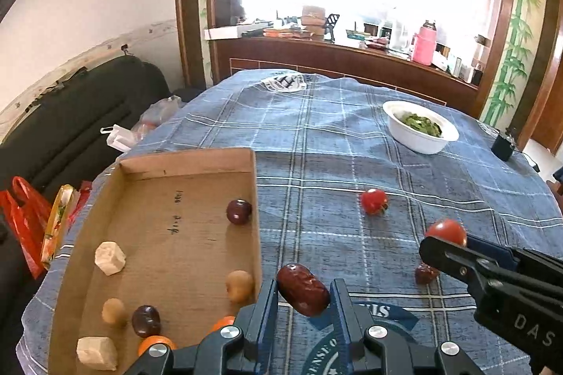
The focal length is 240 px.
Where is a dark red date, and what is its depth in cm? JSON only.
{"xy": [303, 290], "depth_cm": 11.6}
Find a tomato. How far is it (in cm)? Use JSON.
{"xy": [447, 231], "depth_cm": 13.9}
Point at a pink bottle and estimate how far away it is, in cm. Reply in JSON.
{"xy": [423, 45], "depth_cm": 59.2}
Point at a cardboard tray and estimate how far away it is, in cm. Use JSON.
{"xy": [177, 241], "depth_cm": 23.6}
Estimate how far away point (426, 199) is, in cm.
31.1
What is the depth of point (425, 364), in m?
0.06
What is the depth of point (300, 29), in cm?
79.0
